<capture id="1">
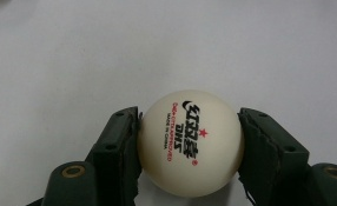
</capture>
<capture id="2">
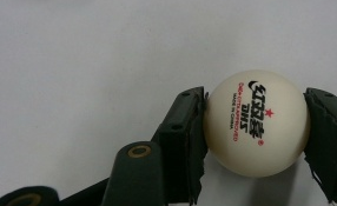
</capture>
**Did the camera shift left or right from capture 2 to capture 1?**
right

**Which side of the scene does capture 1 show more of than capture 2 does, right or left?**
right

